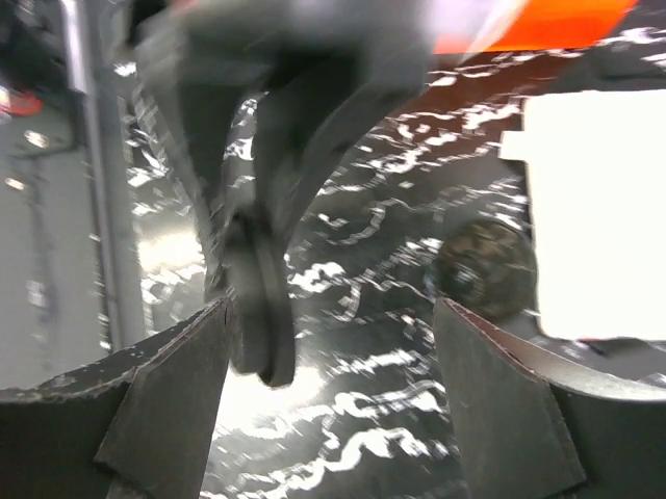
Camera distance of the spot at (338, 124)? 4.9 in
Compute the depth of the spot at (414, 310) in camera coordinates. 16.2 in
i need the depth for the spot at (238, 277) 6.4 in
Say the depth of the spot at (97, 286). 16.4 in
